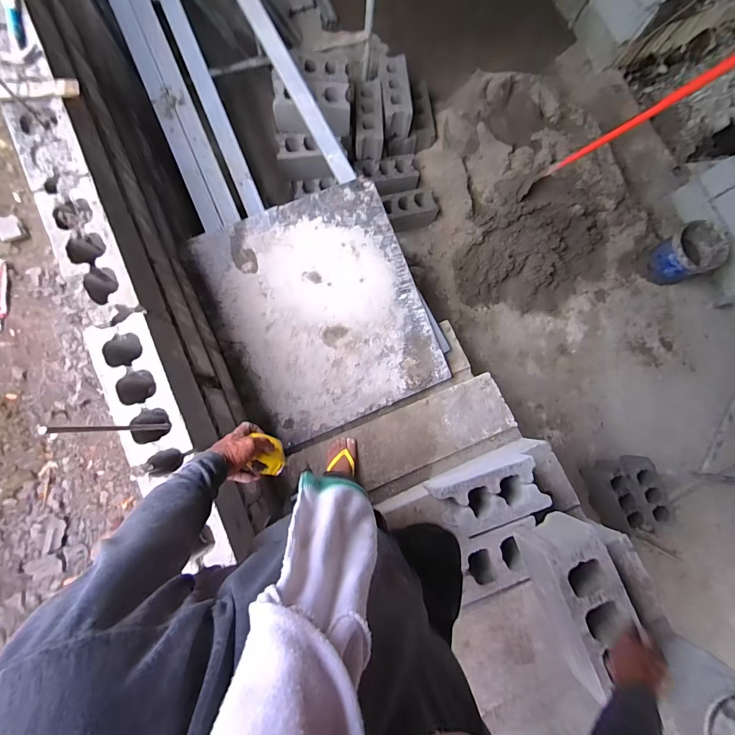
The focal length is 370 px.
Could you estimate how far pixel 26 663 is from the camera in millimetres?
151

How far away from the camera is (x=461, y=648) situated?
1.102 meters

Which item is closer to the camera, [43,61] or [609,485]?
[43,61]

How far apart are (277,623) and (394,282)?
1681 millimetres

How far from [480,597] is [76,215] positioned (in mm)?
1621

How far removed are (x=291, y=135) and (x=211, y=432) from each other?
1981 mm

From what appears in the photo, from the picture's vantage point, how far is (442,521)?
1.311 meters

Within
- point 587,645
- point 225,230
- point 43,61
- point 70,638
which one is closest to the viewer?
point 70,638

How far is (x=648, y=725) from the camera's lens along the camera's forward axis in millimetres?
510

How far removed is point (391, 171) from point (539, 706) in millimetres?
2769

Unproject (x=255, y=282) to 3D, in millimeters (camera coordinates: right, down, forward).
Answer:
(-509, -386, 1695)

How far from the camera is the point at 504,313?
257.5 cm

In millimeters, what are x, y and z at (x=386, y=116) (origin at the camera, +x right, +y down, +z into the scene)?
(122, -1594, 2368)

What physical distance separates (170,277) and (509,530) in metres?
1.459

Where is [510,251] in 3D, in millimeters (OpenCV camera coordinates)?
(1008, -813, 2616)

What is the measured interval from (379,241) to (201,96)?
1063 millimetres

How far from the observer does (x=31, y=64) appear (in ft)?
3.615

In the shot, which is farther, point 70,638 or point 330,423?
point 330,423

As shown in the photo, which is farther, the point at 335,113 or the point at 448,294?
the point at 448,294

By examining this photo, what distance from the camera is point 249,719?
13.1cm

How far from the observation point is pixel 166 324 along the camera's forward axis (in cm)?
110.6

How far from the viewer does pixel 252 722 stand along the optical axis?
0.425 ft

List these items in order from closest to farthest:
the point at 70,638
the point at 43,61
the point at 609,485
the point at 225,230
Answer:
1. the point at 70,638
2. the point at 43,61
3. the point at 225,230
4. the point at 609,485
